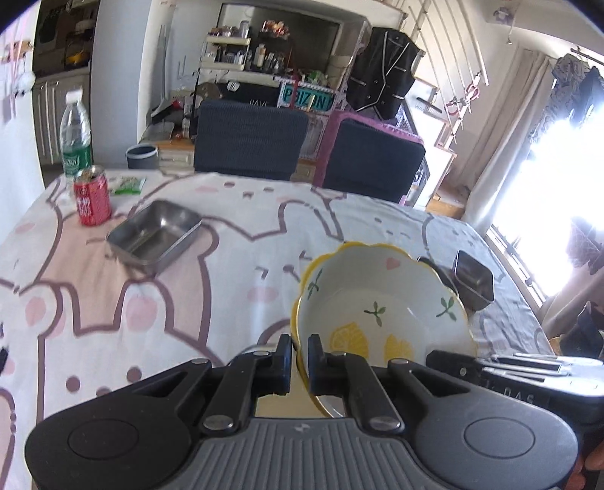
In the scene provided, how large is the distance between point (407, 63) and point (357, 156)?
125.6 cm

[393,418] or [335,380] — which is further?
[335,380]

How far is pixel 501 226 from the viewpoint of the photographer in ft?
8.576

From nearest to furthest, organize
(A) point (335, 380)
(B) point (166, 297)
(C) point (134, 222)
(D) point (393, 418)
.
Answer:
(D) point (393, 418) → (A) point (335, 380) → (B) point (166, 297) → (C) point (134, 222)

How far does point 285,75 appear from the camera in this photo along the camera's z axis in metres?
1.698

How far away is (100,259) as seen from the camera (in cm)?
36.5

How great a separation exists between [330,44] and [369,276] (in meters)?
2.568

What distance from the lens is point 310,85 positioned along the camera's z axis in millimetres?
1701

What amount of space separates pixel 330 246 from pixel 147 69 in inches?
83.76

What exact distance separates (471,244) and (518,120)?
8.294ft

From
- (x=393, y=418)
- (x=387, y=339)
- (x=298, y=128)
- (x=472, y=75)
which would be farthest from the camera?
(x=472, y=75)

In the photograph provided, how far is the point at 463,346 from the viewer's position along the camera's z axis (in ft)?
0.620

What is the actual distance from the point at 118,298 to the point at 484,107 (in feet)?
11.419

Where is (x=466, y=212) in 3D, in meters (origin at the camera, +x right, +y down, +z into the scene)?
(1.795, -0.686, 2.618)

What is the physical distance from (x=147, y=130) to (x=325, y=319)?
2453mm

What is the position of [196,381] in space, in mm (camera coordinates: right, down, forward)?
(-32, 33, 78)

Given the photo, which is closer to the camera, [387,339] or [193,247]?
[387,339]

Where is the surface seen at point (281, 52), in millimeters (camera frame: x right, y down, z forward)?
(-143, -1683, 1633)

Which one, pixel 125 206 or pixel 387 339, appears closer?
pixel 387 339

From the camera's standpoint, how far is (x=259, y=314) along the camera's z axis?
38.3 cm

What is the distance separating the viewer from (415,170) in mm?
1119

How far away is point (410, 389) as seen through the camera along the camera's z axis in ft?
0.241

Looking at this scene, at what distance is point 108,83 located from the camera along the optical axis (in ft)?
4.359
